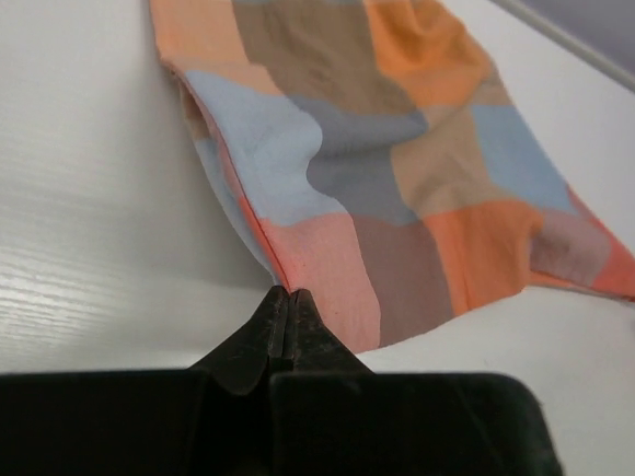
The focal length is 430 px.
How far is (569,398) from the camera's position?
350 mm

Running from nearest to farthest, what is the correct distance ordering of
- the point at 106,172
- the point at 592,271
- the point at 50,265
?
the point at 50,265 → the point at 106,172 → the point at 592,271

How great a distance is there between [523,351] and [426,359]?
0.10 m

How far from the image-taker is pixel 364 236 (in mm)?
261

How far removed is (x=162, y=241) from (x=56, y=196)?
0.06m

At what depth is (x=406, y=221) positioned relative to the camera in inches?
11.14

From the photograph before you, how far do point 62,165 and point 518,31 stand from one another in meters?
0.43

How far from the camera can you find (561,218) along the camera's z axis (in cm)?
36.3

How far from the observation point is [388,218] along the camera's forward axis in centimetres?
27.6

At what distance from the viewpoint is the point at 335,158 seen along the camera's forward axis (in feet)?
0.88

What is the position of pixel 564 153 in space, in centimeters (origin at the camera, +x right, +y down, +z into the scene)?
(24.3, -8.3, 42.5)

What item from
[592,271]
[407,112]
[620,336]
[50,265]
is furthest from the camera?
[620,336]

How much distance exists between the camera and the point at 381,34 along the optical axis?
1.045ft

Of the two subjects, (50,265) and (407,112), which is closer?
(50,265)

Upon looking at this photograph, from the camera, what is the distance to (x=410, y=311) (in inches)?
10.80

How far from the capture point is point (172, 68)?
9.42 inches

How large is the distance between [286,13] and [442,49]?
0.14 metres

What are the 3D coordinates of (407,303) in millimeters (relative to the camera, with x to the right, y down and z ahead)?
(57, 42, 273)

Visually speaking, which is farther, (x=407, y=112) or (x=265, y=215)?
(x=407, y=112)

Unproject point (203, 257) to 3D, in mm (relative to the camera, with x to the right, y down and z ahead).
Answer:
(-64, 11, 238)

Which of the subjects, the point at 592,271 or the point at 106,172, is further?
the point at 592,271

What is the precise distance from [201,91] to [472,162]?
8.38 inches

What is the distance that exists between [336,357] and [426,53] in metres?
0.32
